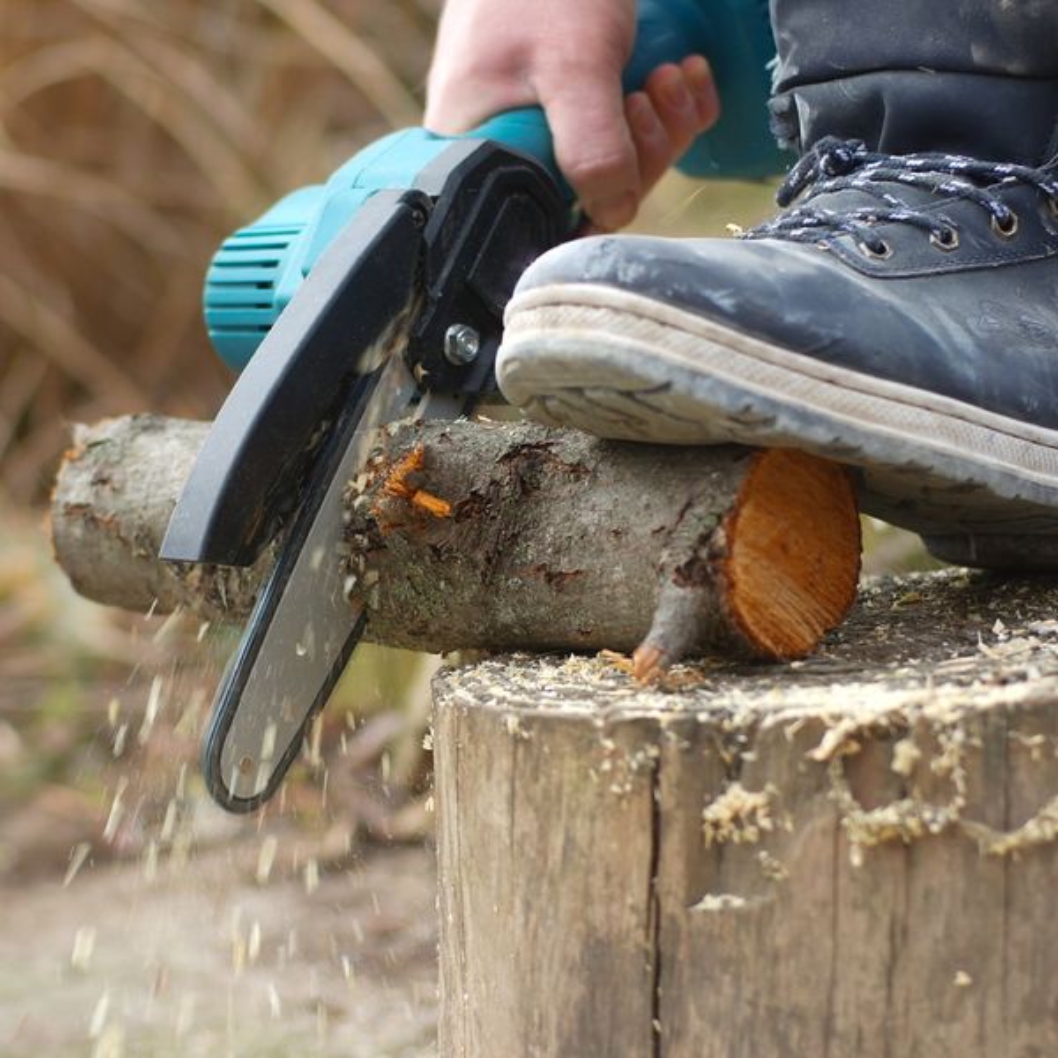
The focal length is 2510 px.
- Work out how far the wooden log seen at <512, 536> is from the camera's viewpoint.
- 975 mm
- Which of these is closer to the viewer: the surface at <780, 907> or the surface at <344, 431>?
- the surface at <780, 907>
- What distance is there between the surface at <420, 635> and the wooden log seen at <512, 536>?
- 71 mm
- Let me know the depth of the surface at <709, 718>.
- 836 mm
- How far into the scene is the surface at <420, 635>, counting from the camera?
- 1020 mm
- Measure the surface at <344, 431> to the surface at <780, 907>, straight line.
- 280 mm
